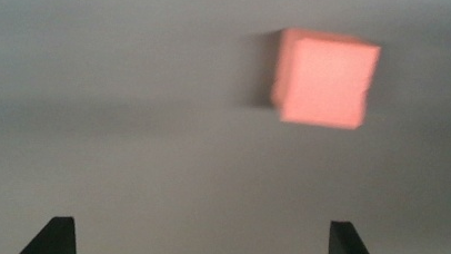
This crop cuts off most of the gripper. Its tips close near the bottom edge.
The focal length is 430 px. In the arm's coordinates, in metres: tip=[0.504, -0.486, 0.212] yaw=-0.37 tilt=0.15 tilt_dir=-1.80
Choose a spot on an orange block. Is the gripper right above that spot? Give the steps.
Orange block: pixel (327, 70)
Spot straight below the gripper: (212, 95)
Gap right in the picture ≈ 0.084 m
Gap up in the picture ≈ 0.033 m
Picture right, in the arm's axes = (cos(yaw), sin(yaw)) = (cos(-0.37), sin(-0.37)) = (0.932, -0.362)
Picture up, in the arm's axes = (-sin(yaw), cos(yaw)) = (0.362, 0.932)
Move = gap right * picture right + gap up * picture up = 0.084 * (0.932, -0.362) + 0.033 * (0.362, 0.932) = (0.090, 0.000) m
Goal = tip + move = (0.504, -0.486) + (0.090, 0.000) = (0.594, -0.486) m
Length of the move = sqrt(0.090^2 + 0.000^2) = 0.090 m
Lined up (within 0.02 m)? 0.090 >= 0.02, so no
